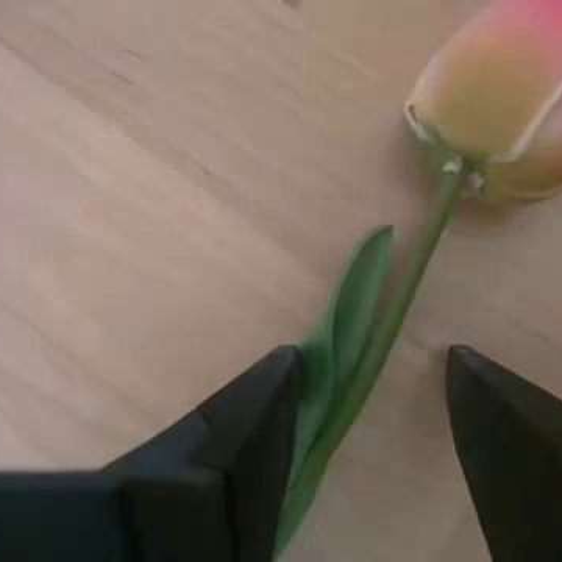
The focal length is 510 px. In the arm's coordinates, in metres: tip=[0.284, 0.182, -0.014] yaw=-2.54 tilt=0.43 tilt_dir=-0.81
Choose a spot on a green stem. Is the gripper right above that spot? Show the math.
Green stem: pixel (344, 414)
Where the gripper would land: (373, 363)
Gap right in the image ~ -0.006 m
Gap up in the image ~ -0.009 m
Image right, in the arm's axes = (cos(yaw), sin(yaw)) = (cos(-2.54), sin(-2.54)) = (-0.824, -0.566)
Image up, in the arm's axes = (-sin(yaw), cos(yaw)) = (0.566, -0.824)
Move = gap right * image right + gap up * image up = -0.006 * (-0.824, -0.566) + (-0.009) * (0.566, -0.824) = (0.000, 0.011) m
Target = tip + move = (0.284, 0.182) + (0.000, 0.011) = (0.284, 0.193) m
Length of the move = sqrt(0.000**2 + 0.011**2) = 0.011 m
Lined up (within 0.02 m)? 0.011 < 0.02, so yes
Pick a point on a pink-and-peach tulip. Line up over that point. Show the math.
Pink-and-peach tulip: pixel (526, 85)
Where the gripper would land: (373, 363)
Gap right in the image ~ 0.024 m
Gap up in the image ~ 0.048 m
Image right, in the arm's axes = (cos(yaw), sin(yaw)) = (cos(-2.54), sin(-2.54)) = (-0.824, -0.566)
Image up, in the arm's axes = (-sin(yaw), cos(yaw)) = (0.566, -0.824)
Move = gap right * image right + gap up * image up = 0.024 * (-0.824, -0.566) + 0.048 * (0.566, -0.824) = (0.007, -0.053) m
Target = tip + move = (0.284, 0.182) + (0.007, -0.053) = (0.291, 0.129) m
Length of the move = sqrt(0.007**2 + (-0.053)**2) = 0.053 m
Lined up to begin with (within 0.02 m)? 0.053 >= 0.02, so no
